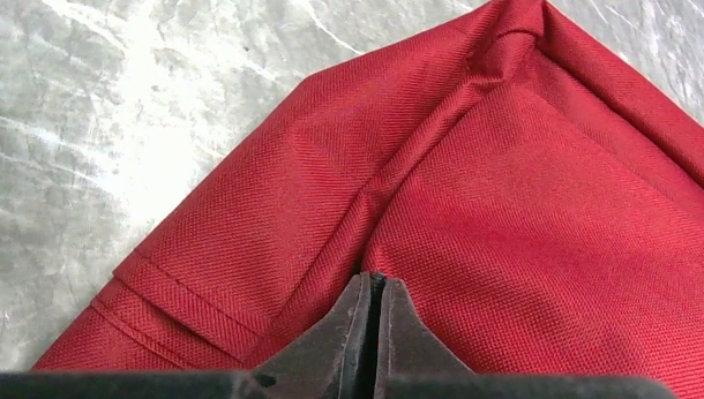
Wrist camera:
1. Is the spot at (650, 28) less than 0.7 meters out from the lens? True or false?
True
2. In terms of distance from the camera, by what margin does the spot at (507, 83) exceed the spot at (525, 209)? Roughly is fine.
0.03 meters
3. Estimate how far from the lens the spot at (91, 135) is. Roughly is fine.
0.19 meters
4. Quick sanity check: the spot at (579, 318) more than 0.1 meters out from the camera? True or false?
True
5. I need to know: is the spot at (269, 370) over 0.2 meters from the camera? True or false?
False
